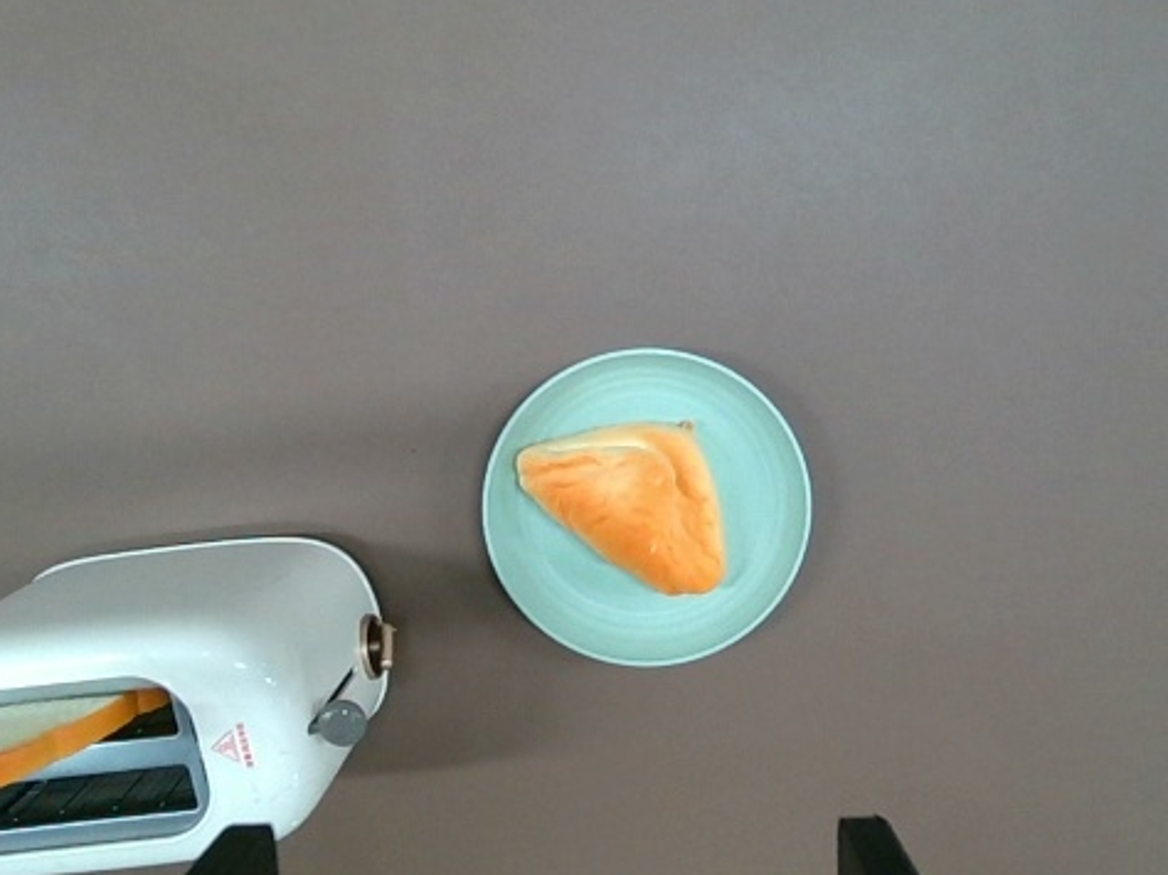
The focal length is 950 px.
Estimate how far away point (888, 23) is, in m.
0.536
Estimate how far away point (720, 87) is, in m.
0.544
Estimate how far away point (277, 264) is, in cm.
56.9
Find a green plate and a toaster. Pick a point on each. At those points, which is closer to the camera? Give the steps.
Green plate: pixel (585, 602), depth ≈ 60.8 cm
Toaster: pixel (262, 634), depth ≈ 47.5 cm
Comparison: 47.5 < 60.8
Answer: toaster
